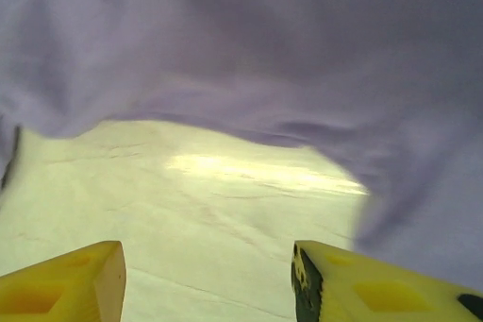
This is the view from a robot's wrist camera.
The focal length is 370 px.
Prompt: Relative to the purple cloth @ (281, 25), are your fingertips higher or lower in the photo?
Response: lower

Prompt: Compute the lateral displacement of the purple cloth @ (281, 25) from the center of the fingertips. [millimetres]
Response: 29 mm to the right

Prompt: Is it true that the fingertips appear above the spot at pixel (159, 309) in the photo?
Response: yes

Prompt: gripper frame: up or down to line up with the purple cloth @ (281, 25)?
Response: up

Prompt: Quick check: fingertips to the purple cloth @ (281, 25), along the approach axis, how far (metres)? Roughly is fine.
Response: approximately 0.08 m

